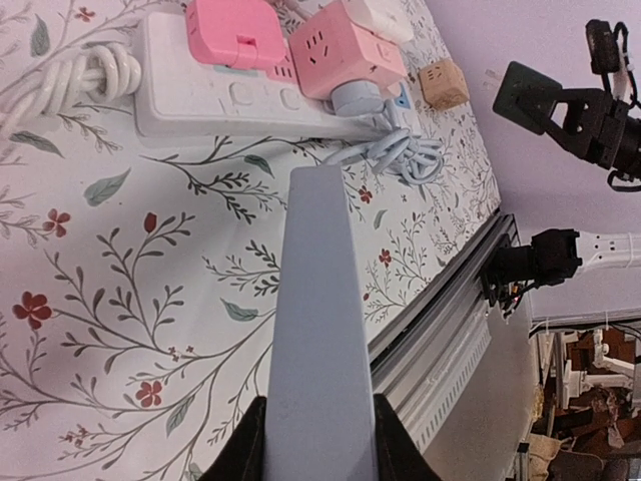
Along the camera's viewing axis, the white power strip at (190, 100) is 17.3 centimetres out.
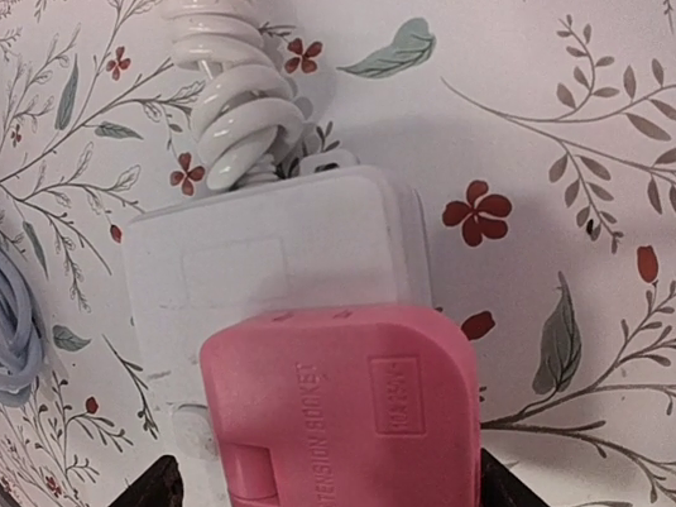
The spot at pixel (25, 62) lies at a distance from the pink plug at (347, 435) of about 23.6 centimetres.
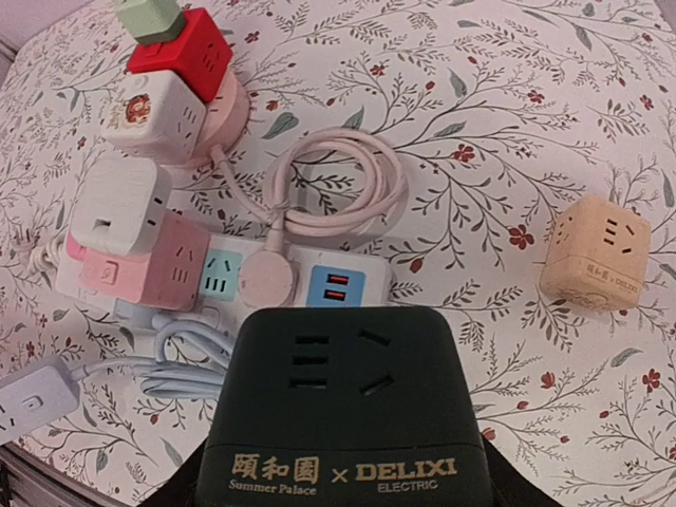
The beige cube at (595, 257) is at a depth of 17.3 centimetres.
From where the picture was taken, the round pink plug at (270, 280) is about 21.6 centimetres away.
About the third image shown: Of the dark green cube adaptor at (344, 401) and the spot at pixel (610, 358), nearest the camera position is the dark green cube adaptor at (344, 401).
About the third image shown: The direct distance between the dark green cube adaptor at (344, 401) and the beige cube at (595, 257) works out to 18.3 centimetres.
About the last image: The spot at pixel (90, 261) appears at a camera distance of 19.0 centimetres.
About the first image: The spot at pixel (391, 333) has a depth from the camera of 31.3 centimetres.
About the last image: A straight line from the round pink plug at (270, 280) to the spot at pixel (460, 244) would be 13.1 centimetres long.
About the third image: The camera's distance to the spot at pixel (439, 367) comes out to 7.4 centimetres.
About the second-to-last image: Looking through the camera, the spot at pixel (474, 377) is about 6.7 centimetres away.
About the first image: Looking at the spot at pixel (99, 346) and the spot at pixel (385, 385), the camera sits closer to the spot at pixel (99, 346).
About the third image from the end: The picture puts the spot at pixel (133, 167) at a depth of 17.5 centimetres.
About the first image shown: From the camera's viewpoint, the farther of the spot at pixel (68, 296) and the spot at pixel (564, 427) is the spot at pixel (564, 427).
